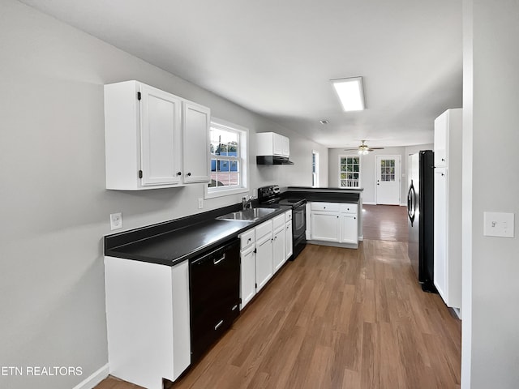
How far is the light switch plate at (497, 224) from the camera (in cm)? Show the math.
Edge pixels: (483, 224), (514, 224)
Actual size ≈ 15.4 cm
Apparent size = 514 - 483 = 31 px
Focal length ≈ 280 px
Distance from the camera = focal length × actual size / apparent size = 280 × 15.4 / 31 = 139.1 cm
